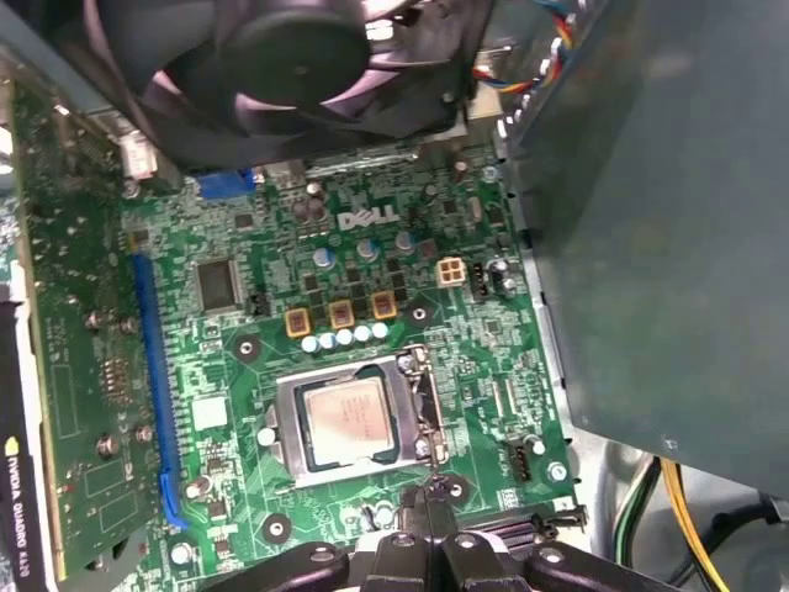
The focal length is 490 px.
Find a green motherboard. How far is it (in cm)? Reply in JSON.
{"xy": [351, 358], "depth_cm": 20.7}
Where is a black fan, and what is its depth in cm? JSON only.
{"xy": [231, 83], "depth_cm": 12.1}
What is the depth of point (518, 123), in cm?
21.1
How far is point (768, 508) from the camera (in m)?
0.21
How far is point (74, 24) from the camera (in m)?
0.10
